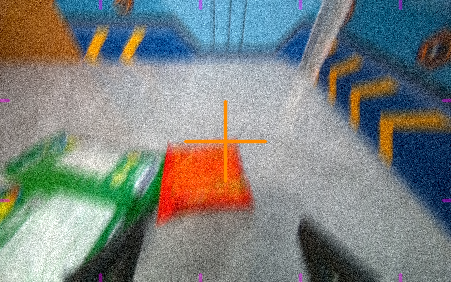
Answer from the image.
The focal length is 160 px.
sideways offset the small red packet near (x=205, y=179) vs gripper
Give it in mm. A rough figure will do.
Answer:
18 to the left
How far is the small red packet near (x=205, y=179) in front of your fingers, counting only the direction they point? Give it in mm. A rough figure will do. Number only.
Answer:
72
